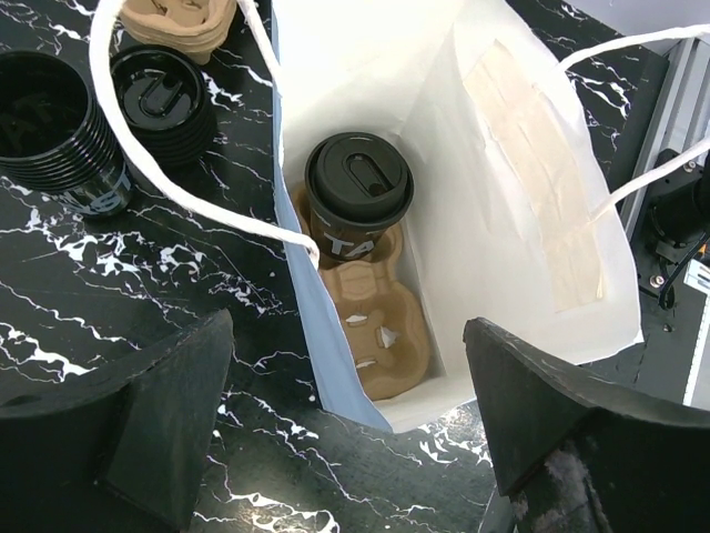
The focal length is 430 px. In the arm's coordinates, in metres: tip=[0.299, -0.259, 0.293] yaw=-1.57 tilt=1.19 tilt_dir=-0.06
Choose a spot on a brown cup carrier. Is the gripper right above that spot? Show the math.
Brown cup carrier: at (201, 27)
Where the gripper would land: (309, 380)
Gap right in the image ≈ -0.125 m
Gap up in the image ≈ 0.323 m
Image right, in the arm's axes = (cos(yaw), sin(yaw)) = (cos(-1.57), sin(-1.57)) = (0.001, -1.000)
Image up, in the arm's axes = (-sin(yaw), cos(yaw)) = (1.000, 0.001)
Move = gap right · image right + gap up · image up = -0.125 · (0.001, -1.000) + 0.323 · (1.000, 0.001) = (0.323, 0.125) m
Goal = tip + move = (0.299, -0.259) + (0.323, 0.125) = (0.622, -0.134) m
Length of the move = √(0.323² + 0.125²) = 0.346 m
Lined up (within 0.02 m)? 0.346 ≥ 0.02, so no
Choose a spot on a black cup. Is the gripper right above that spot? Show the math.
Black cup: at (358, 177)
Where the gripper would land: (309, 380)
Gap right in the image ≈ 0.024 m
Gap up in the image ≈ 0.146 m
Image right, in the arm's axes = (cos(yaw), sin(yaw)) = (cos(-1.57), sin(-1.57)) = (0.001, -1.000)
Image up, in the arm's axes = (-sin(yaw), cos(yaw)) = (1.000, 0.001)
Move = gap right · image right + gap up · image up = 0.024 · (0.001, -1.000) + 0.146 · (1.000, 0.001) = (0.146, -0.024) m
Goal = tip + move = (0.299, -0.259) + (0.146, -0.024) = (0.445, -0.283) m
Length of the move = √(0.146² + (-0.024)²) = 0.148 m
Lined up (within 0.02 m)? 0.148 ≥ 0.02, so no
